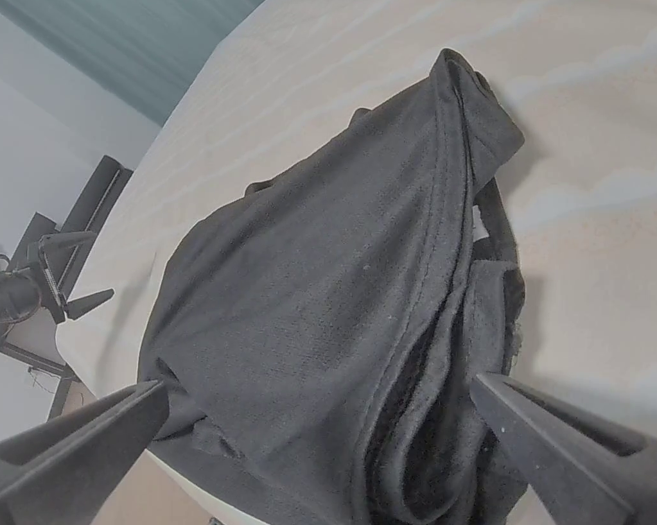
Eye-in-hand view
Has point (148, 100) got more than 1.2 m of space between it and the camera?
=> Yep
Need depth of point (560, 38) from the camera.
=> 0.14 m
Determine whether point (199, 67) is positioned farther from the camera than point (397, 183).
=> Yep
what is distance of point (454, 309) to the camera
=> 0.12 m
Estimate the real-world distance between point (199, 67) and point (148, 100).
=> 0.62 m
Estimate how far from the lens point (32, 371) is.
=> 1.84 m
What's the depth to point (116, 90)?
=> 2.05 m
